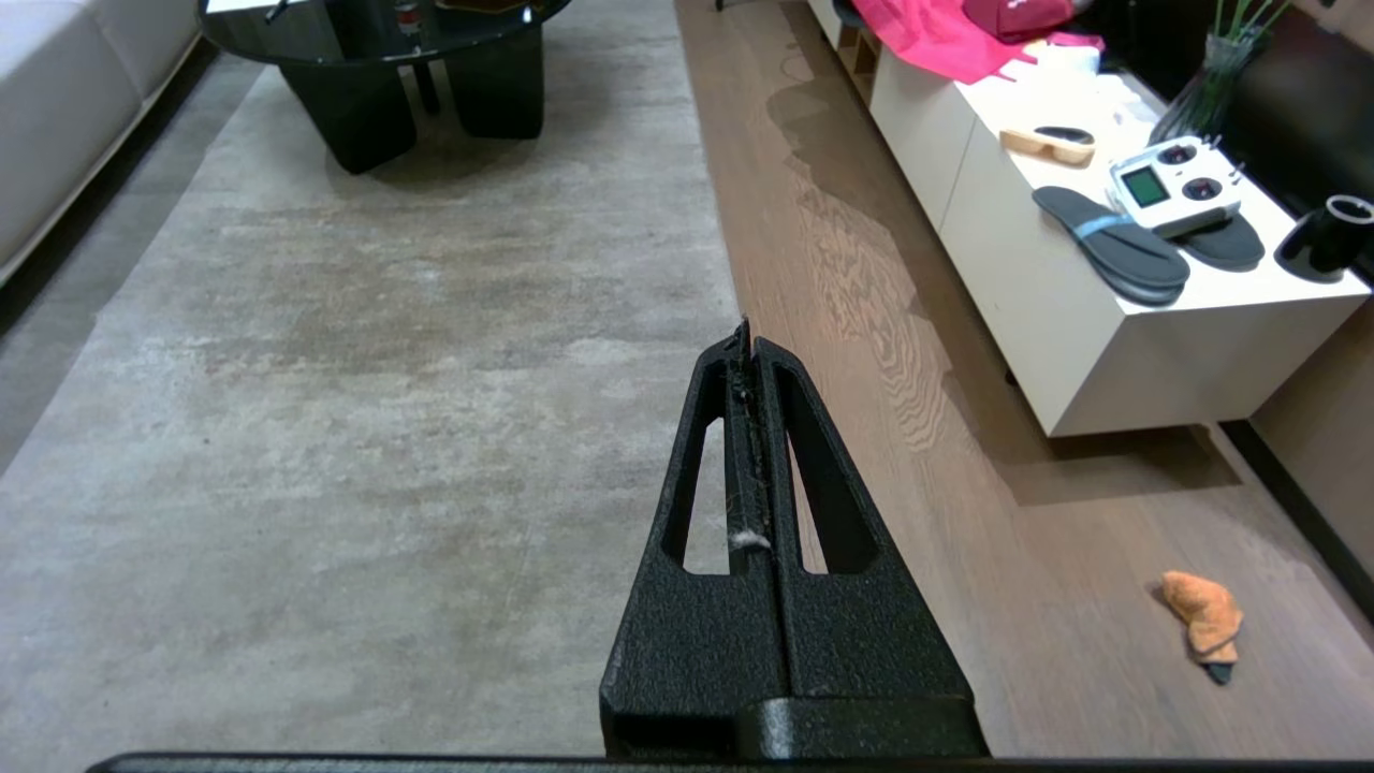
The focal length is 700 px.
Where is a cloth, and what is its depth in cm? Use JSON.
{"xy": [1201, 622], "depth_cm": 106.6}
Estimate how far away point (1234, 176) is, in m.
1.052
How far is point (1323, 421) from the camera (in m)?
1.163
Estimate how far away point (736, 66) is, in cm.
234.5
